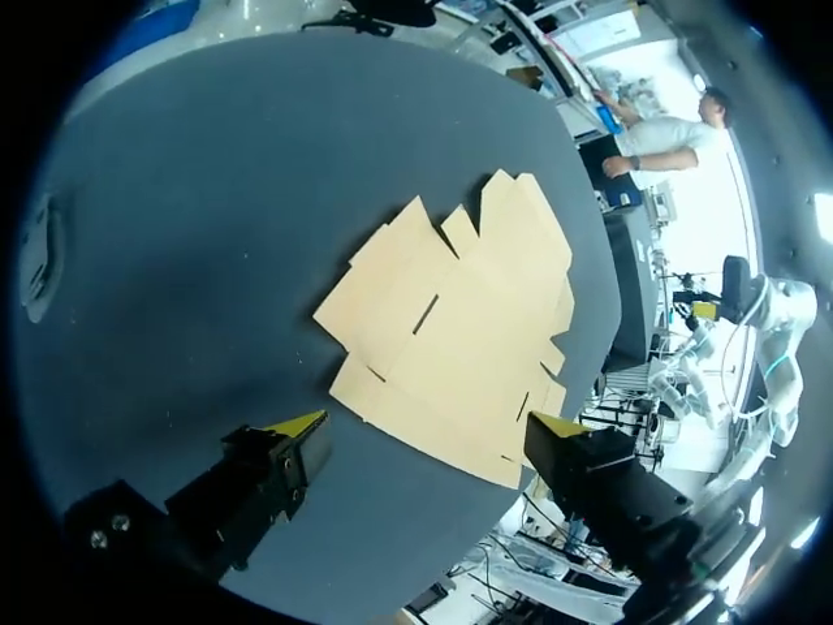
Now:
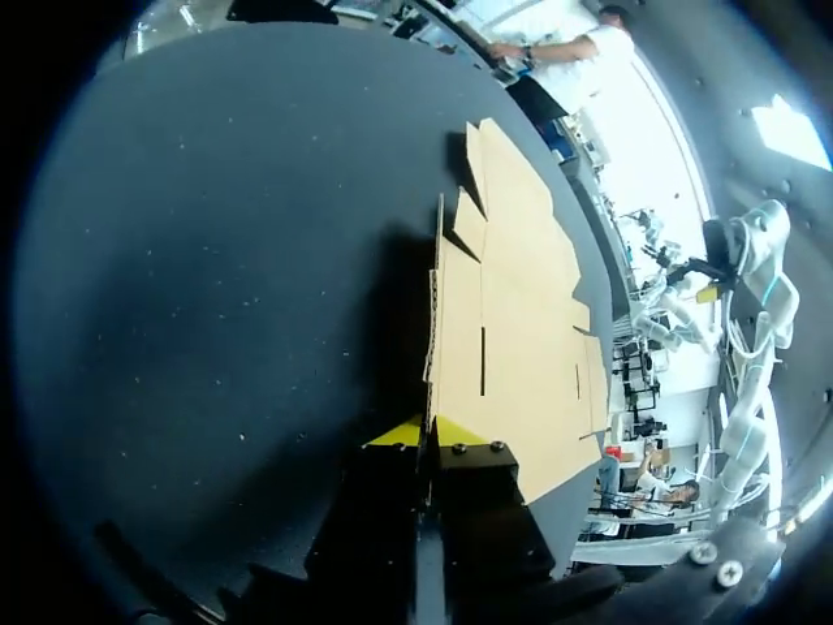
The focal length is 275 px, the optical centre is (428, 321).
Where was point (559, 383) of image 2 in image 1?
[495, 350]
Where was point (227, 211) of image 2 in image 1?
[282, 155]
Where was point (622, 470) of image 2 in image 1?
hidden
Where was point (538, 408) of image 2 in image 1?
[459, 353]
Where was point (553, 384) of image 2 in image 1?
[487, 347]
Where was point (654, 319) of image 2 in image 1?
[670, 381]
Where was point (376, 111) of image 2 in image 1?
[397, 113]
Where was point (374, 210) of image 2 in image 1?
[366, 173]
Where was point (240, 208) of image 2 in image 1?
[289, 155]
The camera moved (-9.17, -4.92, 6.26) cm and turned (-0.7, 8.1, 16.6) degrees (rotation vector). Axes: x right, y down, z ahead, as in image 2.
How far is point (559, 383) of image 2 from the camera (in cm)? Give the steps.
In image 1: (495, 350)
Lens distortion: too large to triangulate
Estimated depth: about 24.6 cm
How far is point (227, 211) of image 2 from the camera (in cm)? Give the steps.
In image 1: (282, 155)
Lens distortion: too large to triangulate
Estimated depth: about 8.7 cm
